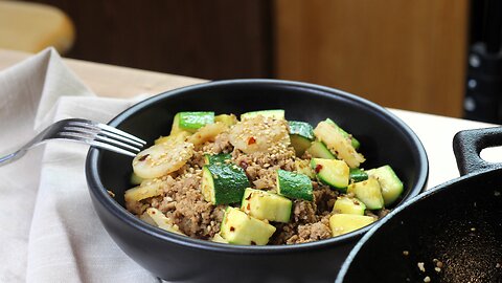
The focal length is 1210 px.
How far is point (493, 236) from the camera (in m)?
0.60
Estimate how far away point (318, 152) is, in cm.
70.8
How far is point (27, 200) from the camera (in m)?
0.76
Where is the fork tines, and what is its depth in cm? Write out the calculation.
Pixel: (100, 136)
Edge pixels: (61, 125), (141, 147)
Size in pixels = √((141 - 61)² + (147 - 125)²) = 83 px
Physical size ≈ 4.9 cm
Distance from the camera = focal length × physical size / size in pixels = 1210 × 4.9 / 83 = 71.4 cm
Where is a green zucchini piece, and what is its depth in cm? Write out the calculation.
Pixel: (244, 229)
Edge pixels: (222, 221), (271, 236)
Size in pixels = √((271 - 222)² + (236 - 221)²) = 51 px
Physical size ≈ 2.6 cm
Distance from the camera = focal length × physical size / size in pixels = 1210 × 2.6 / 51 = 61.7 cm
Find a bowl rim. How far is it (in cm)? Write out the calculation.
Pixel: (245, 248)
Edge pixels: (91, 189), (424, 154)
Size in pixels = √((424 - 91)² + (189 - 154)²) = 335 px
Physical size ≈ 17.8 cm
Distance from the camera = focal length × physical size / size in pixels = 1210 × 17.8 / 335 = 64.3 cm
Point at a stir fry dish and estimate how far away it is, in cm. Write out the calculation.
Pixel: (258, 180)
Edge pixels: (133, 176), (403, 187)
Size in pixels = √((403 - 133)² + (187 - 176)²) = 270 px
Physical size ≈ 15.0 cm
Distance from the camera = focal length × physical size / size in pixels = 1210 × 15.0 / 270 = 67.2 cm
